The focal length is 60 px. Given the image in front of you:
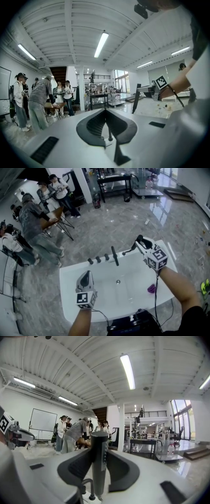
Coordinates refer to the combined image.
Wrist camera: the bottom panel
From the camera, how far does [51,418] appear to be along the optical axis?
207.5 centimetres

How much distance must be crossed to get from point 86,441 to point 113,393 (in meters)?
2.441

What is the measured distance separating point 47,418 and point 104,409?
3527 mm

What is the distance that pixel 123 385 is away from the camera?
6.683 ft

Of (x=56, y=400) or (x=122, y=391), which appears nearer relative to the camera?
(x=122, y=391)

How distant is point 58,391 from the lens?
6.633 ft

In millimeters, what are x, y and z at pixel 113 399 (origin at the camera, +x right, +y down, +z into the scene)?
(444, -1099, 2942)

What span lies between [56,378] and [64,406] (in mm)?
2150

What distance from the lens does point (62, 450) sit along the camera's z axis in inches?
46.53

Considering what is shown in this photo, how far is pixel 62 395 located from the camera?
8.581 feet

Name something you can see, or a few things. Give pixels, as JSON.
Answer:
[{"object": "thin hose", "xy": [91, 486]}]

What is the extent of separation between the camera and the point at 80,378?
5.596ft

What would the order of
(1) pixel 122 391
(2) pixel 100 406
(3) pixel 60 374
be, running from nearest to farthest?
1. (3) pixel 60 374
2. (1) pixel 122 391
3. (2) pixel 100 406

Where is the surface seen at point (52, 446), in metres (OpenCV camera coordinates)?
(-2.631, 1.390, 2.071)

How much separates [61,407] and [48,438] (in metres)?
2.170

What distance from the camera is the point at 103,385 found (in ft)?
6.783

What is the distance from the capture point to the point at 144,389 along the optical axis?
160.4 centimetres

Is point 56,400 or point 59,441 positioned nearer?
point 59,441
